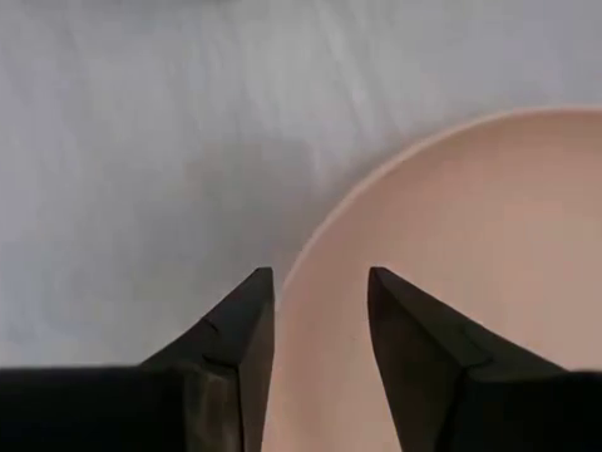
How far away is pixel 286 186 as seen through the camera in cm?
13.7

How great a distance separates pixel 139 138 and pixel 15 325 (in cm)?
7.7

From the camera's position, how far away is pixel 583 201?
147 mm

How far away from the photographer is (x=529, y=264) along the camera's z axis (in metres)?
0.148

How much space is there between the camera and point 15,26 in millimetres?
124

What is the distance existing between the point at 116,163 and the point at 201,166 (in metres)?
0.028

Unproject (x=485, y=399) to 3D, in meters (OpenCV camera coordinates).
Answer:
(0.025, 0.024, 0.056)

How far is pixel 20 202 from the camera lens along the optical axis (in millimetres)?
130

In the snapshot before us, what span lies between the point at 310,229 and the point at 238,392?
84 mm

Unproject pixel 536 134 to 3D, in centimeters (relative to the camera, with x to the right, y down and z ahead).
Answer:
(8.1, -3.1, 14.3)

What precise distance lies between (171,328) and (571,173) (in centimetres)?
14.9

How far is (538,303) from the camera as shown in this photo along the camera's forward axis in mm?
149

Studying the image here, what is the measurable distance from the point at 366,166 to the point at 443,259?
0.139 ft

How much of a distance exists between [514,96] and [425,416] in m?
0.114

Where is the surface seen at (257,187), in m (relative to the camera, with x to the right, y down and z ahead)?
(-0.015, -0.013, 0.137)

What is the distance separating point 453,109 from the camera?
140mm

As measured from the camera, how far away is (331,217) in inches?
5.49

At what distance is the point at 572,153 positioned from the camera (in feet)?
0.475
